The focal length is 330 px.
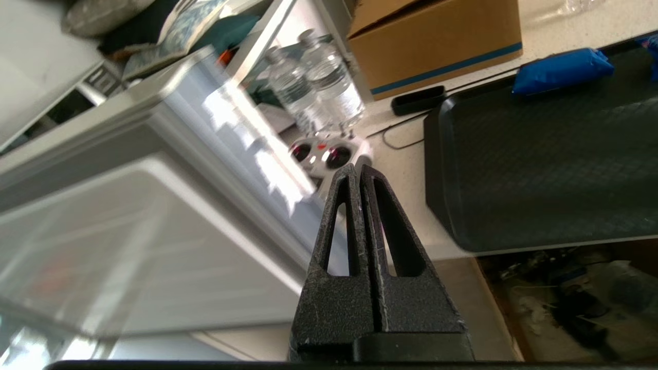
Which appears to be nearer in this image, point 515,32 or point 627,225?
point 627,225

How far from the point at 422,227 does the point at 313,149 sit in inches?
8.77

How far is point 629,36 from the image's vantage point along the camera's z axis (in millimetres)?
468

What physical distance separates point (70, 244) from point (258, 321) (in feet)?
0.800

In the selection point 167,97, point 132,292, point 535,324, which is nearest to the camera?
point 167,97

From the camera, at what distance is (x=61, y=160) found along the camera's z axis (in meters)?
0.253

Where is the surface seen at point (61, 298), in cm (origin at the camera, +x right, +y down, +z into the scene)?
(-39.6, 16.6, 48.6)

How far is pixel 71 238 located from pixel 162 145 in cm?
19.0

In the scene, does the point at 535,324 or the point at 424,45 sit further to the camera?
the point at 535,324

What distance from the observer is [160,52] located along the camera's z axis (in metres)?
1.170

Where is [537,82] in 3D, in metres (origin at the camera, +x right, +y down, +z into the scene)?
(0.290, -0.145, 0.456)

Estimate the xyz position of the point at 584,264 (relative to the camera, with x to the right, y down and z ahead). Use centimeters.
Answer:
(82.4, 25.3, 105.5)

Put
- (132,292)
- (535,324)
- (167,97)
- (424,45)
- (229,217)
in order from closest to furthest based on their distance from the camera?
(167,97) < (229,217) < (132,292) < (424,45) < (535,324)

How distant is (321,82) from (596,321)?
1055 mm

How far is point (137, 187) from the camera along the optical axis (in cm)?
26.2

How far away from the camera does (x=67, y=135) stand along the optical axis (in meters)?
0.255

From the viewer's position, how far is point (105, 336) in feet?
2.081

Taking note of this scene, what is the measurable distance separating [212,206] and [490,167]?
35.6cm

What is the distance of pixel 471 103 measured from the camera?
1.789ft

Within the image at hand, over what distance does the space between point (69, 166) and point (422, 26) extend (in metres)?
0.549

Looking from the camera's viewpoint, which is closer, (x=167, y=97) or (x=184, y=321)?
(x=167, y=97)

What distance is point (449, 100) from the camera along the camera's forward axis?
56.1 cm

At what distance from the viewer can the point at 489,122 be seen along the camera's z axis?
1.626ft
